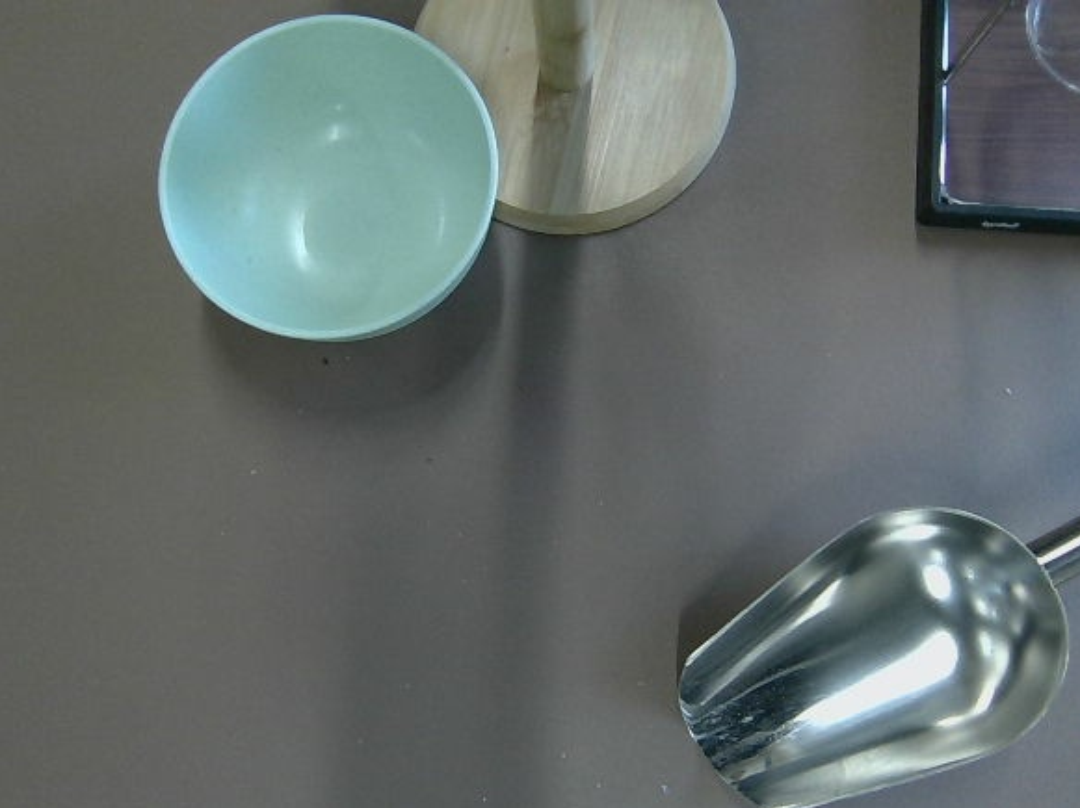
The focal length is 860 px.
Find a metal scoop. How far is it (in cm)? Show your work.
Pixel: (958, 651)
Endpoints: (895, 511), (966, 760)
Apparent size = √((966 - 895)² + (760 - 511)²) = 259 px
True size ≈ 10.2 cm
Distance from the camera = focal length · true size / apparent size = 860 · 10.2 / 259 = 33.9 cm
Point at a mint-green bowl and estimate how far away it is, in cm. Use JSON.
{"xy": [329, 166], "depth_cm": 42.6}
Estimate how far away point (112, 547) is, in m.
0.408
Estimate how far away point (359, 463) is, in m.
0.410
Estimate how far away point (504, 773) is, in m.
0.386
